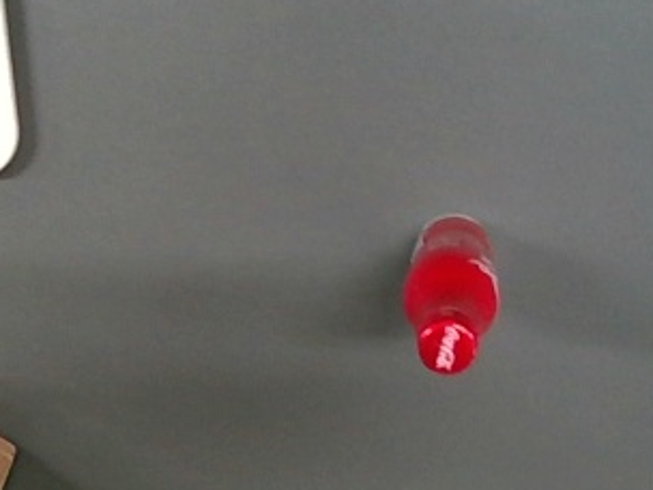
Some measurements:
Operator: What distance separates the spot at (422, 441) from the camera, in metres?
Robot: Estimated at 0.60 m.
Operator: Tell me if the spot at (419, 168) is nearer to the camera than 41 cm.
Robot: nope
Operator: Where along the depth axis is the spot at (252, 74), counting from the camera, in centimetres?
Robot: It's 56 cm away.
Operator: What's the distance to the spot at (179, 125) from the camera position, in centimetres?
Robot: About 57 cm from the camera.
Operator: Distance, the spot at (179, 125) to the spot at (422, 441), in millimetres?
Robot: The distance is about 283 mm.
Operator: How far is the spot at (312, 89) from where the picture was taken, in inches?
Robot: Looks like 22 in.
